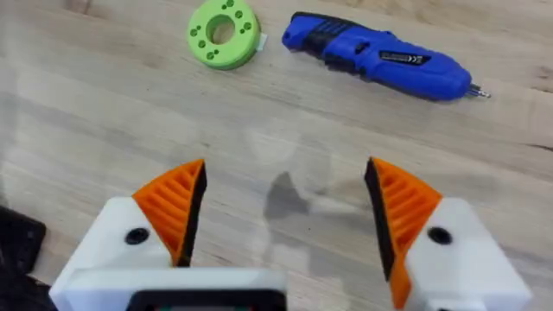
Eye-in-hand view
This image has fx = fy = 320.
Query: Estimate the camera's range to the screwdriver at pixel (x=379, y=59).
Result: 0.329 m
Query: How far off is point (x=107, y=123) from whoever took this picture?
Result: 0.423 m
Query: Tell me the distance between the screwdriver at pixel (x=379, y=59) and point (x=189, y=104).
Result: 0.235 m
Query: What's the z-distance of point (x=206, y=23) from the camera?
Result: 0.388 m
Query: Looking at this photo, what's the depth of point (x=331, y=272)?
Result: 0.362 m
